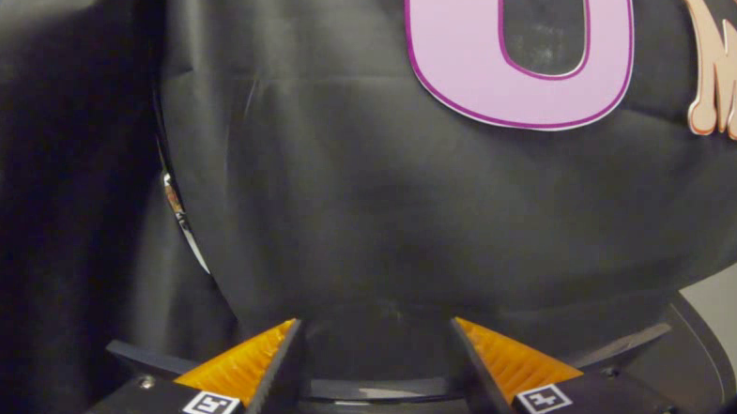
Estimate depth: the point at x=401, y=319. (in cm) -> 36.9
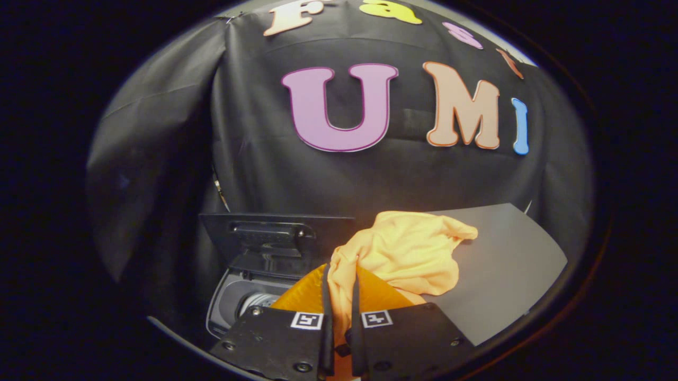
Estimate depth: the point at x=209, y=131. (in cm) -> 38.6
